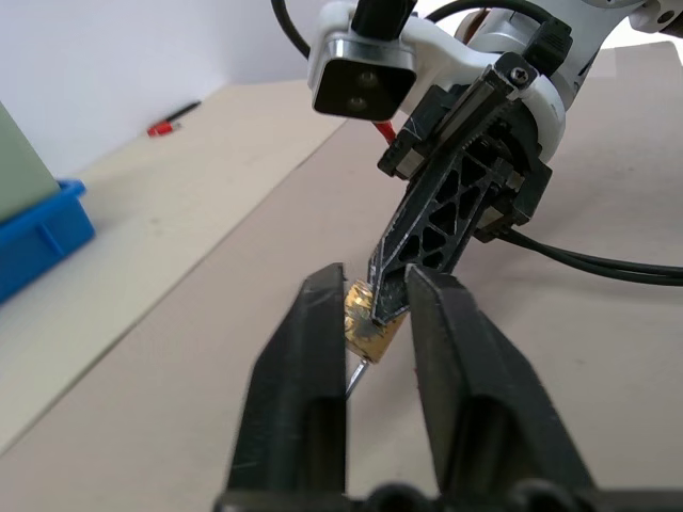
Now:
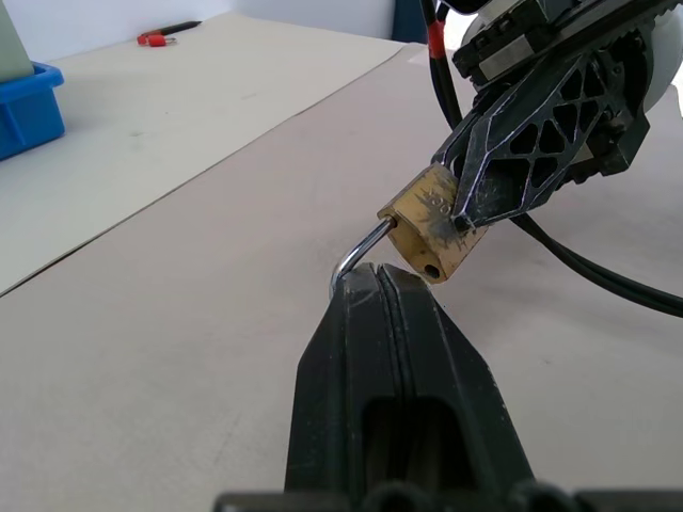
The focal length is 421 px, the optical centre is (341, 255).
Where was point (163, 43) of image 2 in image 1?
[170, 130]
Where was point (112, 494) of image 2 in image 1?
out of view
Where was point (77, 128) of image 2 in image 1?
[104, 228]
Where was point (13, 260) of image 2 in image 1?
[66, 363]
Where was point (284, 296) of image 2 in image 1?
hidden
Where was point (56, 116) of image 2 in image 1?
[85, 222]
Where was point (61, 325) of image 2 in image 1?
[113, 416]
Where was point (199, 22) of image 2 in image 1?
[199, 102]
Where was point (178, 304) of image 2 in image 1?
[214, 374]
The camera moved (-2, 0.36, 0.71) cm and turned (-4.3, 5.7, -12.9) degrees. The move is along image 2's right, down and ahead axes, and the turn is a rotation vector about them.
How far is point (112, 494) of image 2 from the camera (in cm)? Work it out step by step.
Same point in image 1: out of view, so can't triangulate
Depth ≈ 16.1 cm
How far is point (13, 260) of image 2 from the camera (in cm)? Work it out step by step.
Same point in image 1: (66, 363)
Lens distortion: too large to triangulate
Depth ≈ 26.7 cm
